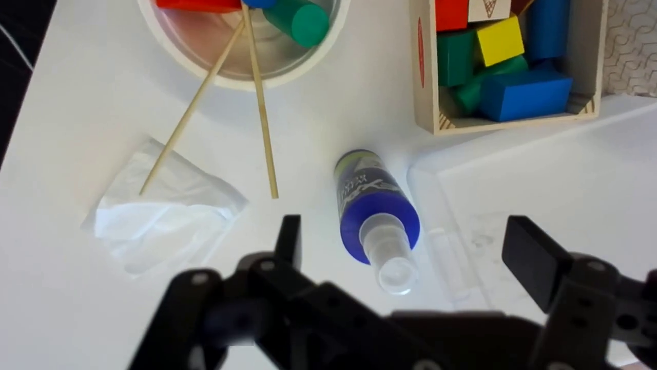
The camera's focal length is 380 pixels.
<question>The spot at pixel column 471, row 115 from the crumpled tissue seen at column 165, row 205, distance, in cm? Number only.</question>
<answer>29.4</answer>
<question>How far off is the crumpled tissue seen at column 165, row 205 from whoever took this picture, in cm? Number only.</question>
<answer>34.8</answer>
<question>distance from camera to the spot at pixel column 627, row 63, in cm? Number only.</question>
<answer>31.8</answer>
